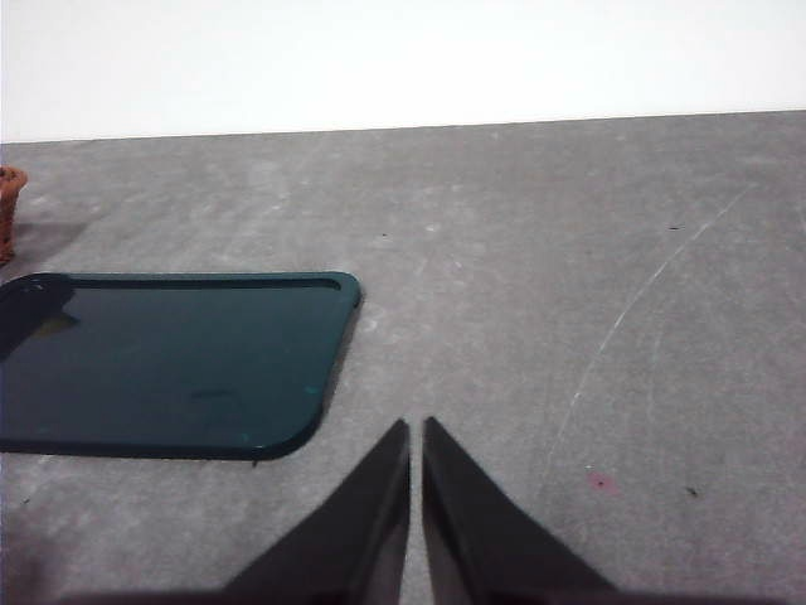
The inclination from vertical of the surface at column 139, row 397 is 89°.
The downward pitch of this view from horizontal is 34°.
